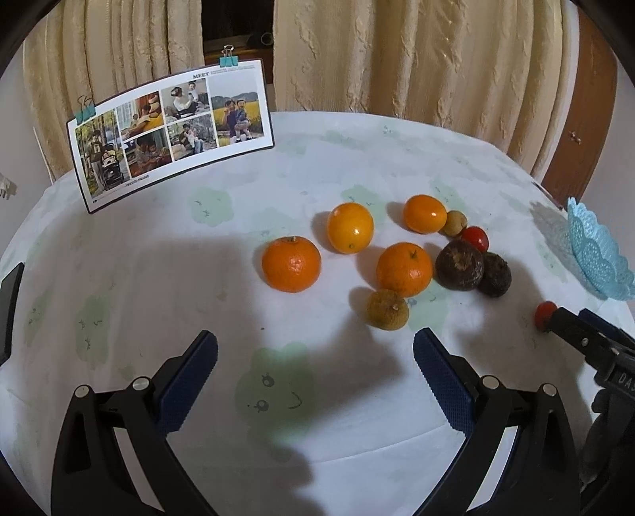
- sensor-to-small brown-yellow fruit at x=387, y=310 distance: 5.4 inches.
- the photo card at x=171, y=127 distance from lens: 9.7 inches.
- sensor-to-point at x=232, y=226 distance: 8.3 inches.
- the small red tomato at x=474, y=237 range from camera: 7.4 inches.
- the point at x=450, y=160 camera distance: 13.8 inches.
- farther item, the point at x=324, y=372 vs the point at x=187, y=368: The point at x=324, y=372.
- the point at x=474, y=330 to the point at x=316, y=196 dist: 7.6 inches.
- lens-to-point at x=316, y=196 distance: 9.7 inches.
